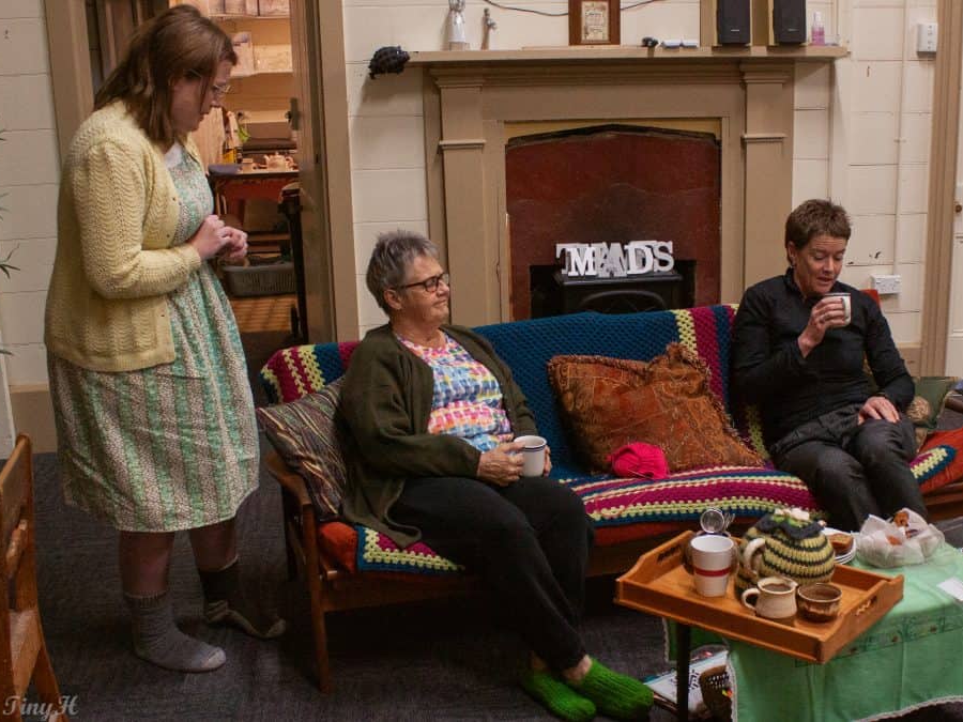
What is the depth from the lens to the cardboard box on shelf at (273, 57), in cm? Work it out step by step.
Edge pixels: (254, 58), (292, 58)
Real size across the view ≈ 27.7 cm
Size in the image = 292 - 254 = 38 px
Focal length ≈ 1170 px
Depth = focal length · real size / size in the image = 1170 · 27.7 / 38 = 852.9 cm
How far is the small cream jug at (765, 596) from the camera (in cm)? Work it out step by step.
Edge pixels: (740, 599), (796, 599)
Real size across the view ≈ 9.6 cm
Size in the image = 796 - 740 = 56 px
Depth = focal length · real size / size in the image = 1170 · 9.6 / 56 = 200.6 cm
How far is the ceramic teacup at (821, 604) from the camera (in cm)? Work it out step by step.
Edge pixels: (795, 600), (840, 600)
Real size across the view ≈ 7.7 cm
Size in the image = 840 - 795 = 45 px
Depth = focal length · real size / size in the image = 1170 · 7.7 / 45 = 200.2 cm
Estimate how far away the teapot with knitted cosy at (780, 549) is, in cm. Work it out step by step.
Edge pixels: (739, 553), (835, 552)
Real size across the view ≈ 17.3 cm
Size in the image = √((835 - 739)² + (553 - 552)²) = 96 px
Depth = focal length · real size / size in the image = 1170 · 17.3 / 96 = 210.8 cm
